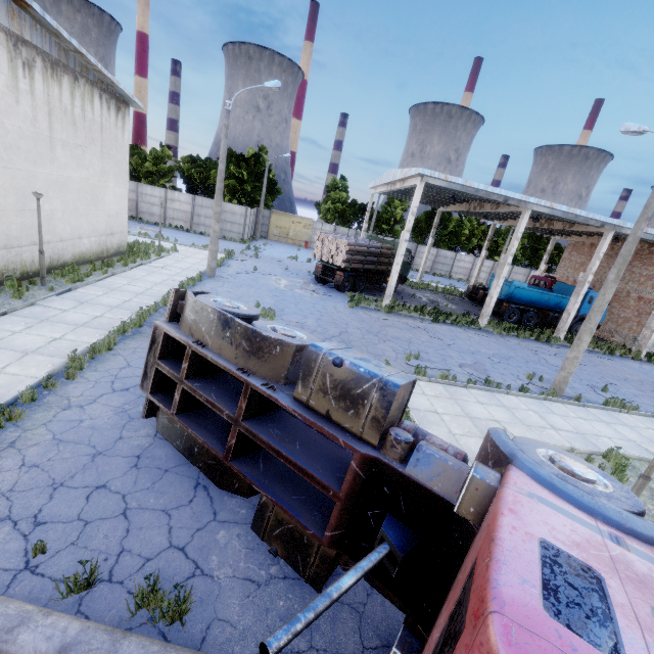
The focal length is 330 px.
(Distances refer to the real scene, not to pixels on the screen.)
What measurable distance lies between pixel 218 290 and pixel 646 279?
31705mm

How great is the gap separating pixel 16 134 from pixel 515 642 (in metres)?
16.8

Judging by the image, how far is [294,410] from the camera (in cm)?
443

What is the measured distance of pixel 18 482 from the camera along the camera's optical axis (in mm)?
4973

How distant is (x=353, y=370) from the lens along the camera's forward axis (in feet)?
13.8

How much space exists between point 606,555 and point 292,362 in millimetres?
3908

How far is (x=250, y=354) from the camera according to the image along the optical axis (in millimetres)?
5156

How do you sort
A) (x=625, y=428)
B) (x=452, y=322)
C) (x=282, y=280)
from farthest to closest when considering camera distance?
(x=282, y=280) → (x=452, y=322) → (x=625, y=428)

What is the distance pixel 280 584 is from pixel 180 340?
399 centimetres

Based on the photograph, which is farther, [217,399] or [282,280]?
[282,280]

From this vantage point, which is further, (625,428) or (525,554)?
(625,428)

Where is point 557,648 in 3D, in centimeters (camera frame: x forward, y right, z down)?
(140, 99, 138)

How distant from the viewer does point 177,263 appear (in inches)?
805

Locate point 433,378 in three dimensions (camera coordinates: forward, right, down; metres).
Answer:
(11.77, 3.84, 1.86)

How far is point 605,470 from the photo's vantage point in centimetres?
880

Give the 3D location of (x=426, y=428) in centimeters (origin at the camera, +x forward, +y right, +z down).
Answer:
(870, 265, 270)

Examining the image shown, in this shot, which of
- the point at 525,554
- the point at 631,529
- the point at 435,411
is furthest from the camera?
the point at 435,411

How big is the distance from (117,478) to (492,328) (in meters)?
21.6

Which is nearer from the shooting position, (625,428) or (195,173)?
(625,428)

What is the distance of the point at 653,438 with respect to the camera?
11344 millimetres

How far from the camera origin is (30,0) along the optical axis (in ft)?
32.8

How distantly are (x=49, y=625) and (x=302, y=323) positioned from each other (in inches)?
476

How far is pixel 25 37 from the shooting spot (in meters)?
10.7
